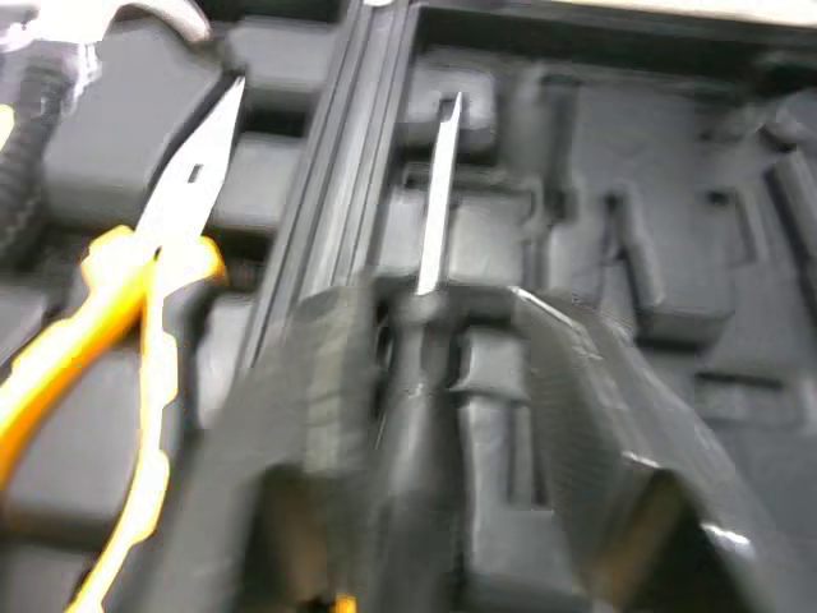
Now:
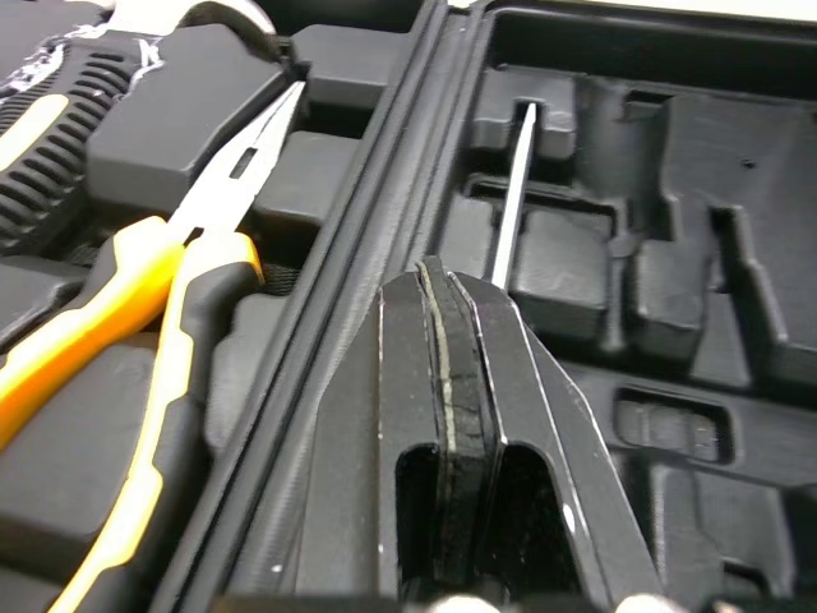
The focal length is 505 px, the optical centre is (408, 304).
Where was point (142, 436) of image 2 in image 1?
[144, 430]
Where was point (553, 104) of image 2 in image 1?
[475, 95]
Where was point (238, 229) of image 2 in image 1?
[202, 233]
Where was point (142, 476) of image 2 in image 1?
[151, 465]
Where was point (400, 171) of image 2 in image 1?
[341, 174]
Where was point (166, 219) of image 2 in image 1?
[132, 228]
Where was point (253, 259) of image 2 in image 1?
[218, 263]
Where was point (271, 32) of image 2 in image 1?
[206, 33]
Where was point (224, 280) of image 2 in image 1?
[194, 289]
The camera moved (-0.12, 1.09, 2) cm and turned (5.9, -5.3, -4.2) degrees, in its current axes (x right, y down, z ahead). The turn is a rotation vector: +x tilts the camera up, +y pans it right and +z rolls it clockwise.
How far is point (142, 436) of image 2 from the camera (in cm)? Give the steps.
In image 1: (144, 430)
Lens distortion: small
With the camera's turn undone = (144, 430) rotated by (-5.9, 5.3, 4.2) degrees = (184, 462)
Parallax in x = 184 - 142 = 42 px
Pixels from centre = 184 - 408 = -224 px
Depth = (focal length · move right - pixels from centre · move ahead) / parallax = (505 · (-0.12) - (-224) · 2) / 42 = (-60.6 - (-448)) / 42 = 387.4 / 42 = 9.2 cm
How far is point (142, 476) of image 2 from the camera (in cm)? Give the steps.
In image 1: (151, 465)
Lens distortion: small
With the camera's turn undone = (151, 465) rotated by (-5.9, 5.3, 4.2) degrees = (187, 498)
Parallax in x = 187 - 142 = 45 px
Pixels from centre = 187 - 408 = -221 px
Depth = (focal length · move right - pixels from centre · move ahead) / parallax = (505 · (-0.12) - (-221) · 2) / 45 = (-60.6 - (-442)) / 45 = 381.4 / 45 = 8.5 cm
